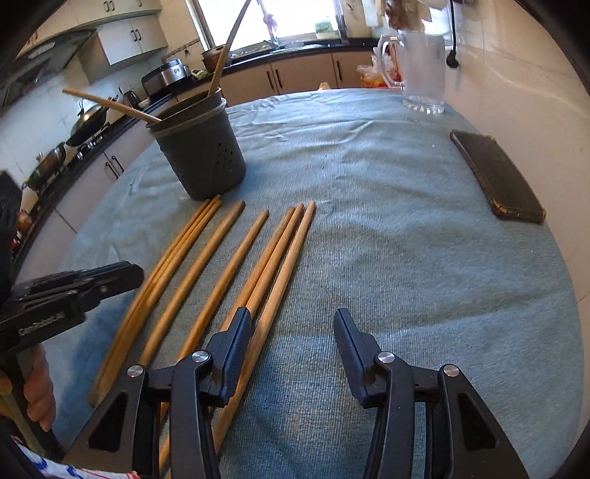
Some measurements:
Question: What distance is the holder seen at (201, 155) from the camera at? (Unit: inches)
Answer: Approximately 7.2 in

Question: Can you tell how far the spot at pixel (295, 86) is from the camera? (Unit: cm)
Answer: Approximately 108.6 cm

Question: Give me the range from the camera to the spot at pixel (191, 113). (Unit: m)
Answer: Approximately 0.149 m

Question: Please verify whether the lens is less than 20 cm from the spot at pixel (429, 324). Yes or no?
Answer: Yes

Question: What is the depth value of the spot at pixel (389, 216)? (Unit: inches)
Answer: Approximately 6.4 in

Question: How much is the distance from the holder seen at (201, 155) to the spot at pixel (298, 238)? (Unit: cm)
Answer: Approximately 12.1 cm

